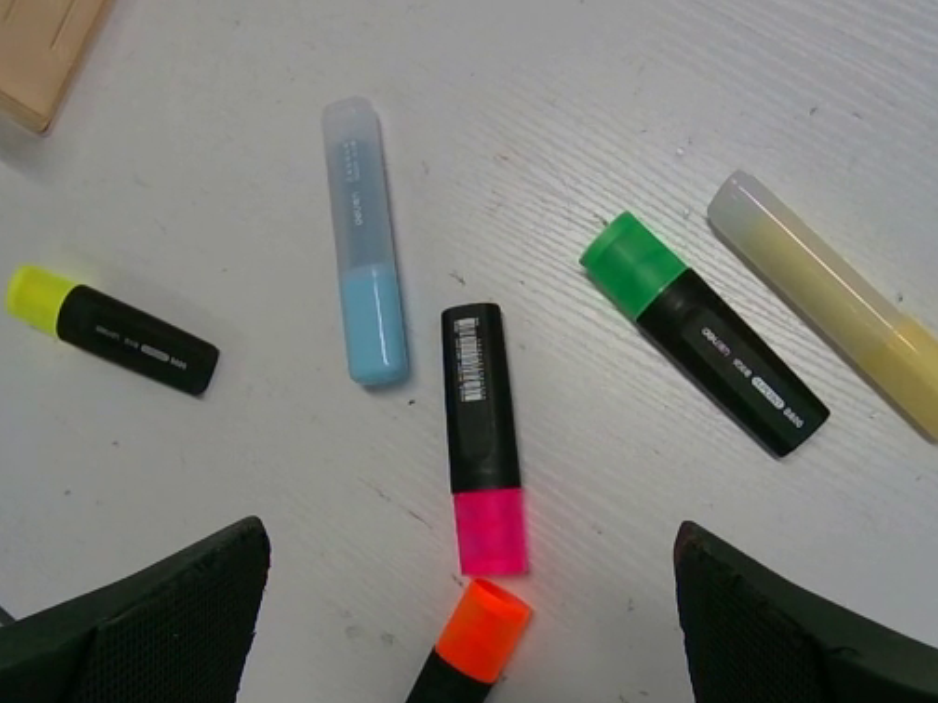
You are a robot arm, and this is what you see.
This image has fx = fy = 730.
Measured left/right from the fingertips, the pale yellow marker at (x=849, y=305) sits one hundred twenty-five millimetres right.
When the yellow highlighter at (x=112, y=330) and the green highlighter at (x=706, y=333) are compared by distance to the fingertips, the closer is the green highlighter.
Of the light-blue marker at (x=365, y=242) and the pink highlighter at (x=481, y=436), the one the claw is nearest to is the pink highlighter.
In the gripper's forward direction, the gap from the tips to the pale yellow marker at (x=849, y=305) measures one hundred sixteen millimetres.
